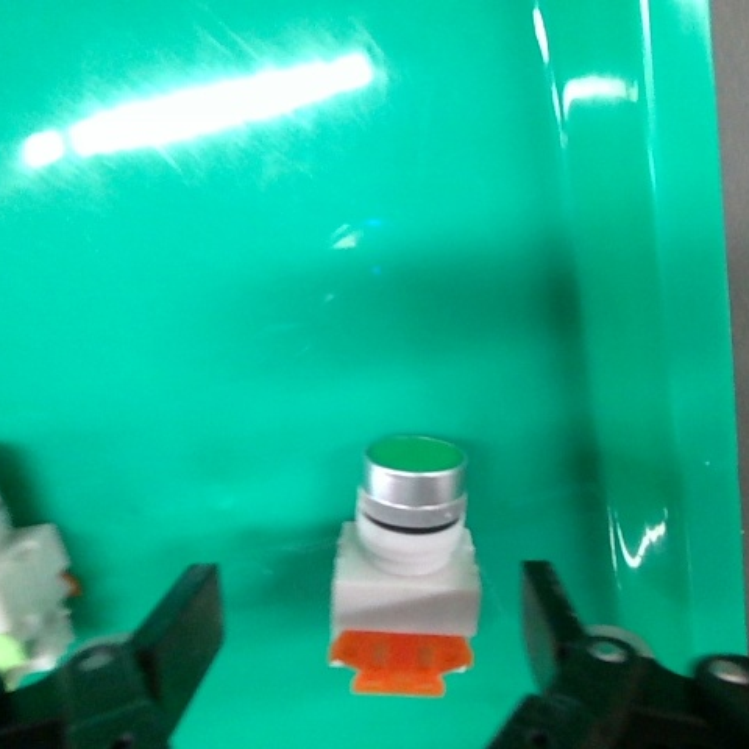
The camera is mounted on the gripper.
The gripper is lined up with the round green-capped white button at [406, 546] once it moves 0.9 centimeters to the right and 2.3 centimeters up.
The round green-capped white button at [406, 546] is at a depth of 14.9 centimeters.
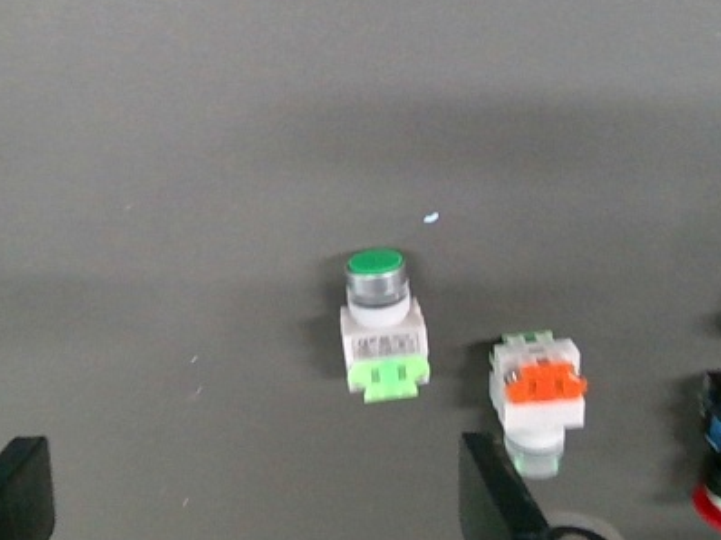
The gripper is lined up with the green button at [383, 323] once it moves 4.5 centimeters to the right and 0.4 centimeters up.
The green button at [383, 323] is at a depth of 30.3 centimeters.
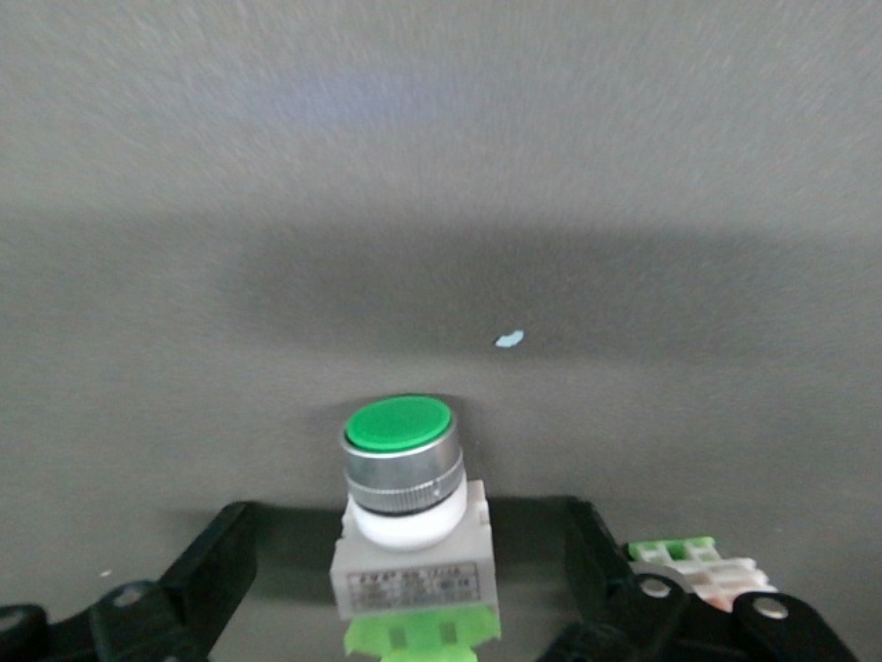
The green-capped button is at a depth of 11.5 centimeters.
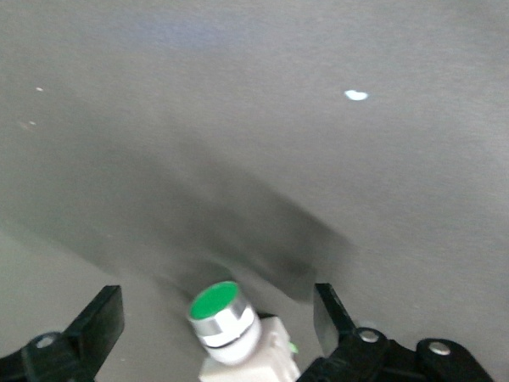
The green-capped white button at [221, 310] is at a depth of 14.0 centimeters.
